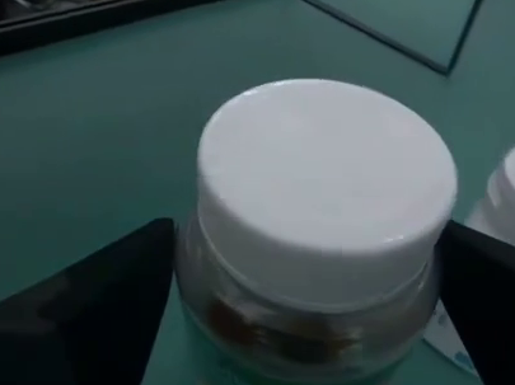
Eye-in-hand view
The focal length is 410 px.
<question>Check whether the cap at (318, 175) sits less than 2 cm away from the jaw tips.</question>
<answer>No</answer>
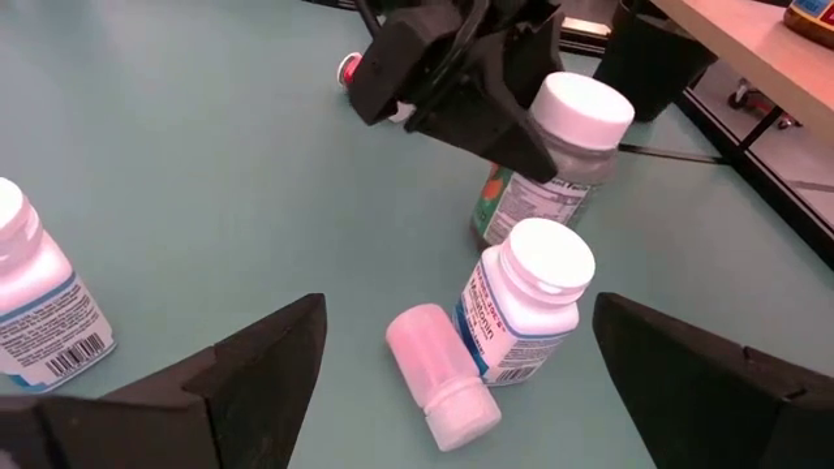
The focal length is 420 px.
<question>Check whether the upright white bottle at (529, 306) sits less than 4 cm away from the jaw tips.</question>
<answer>No</answer>
